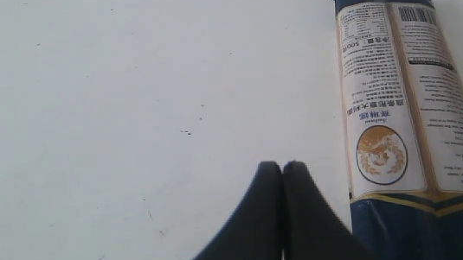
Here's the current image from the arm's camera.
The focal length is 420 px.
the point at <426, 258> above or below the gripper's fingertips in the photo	Below
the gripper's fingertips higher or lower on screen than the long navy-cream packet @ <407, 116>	Lower
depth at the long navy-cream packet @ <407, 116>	26.8 cm
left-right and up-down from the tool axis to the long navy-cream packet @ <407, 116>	Right by 8.1 cm, down by 4.4 cm
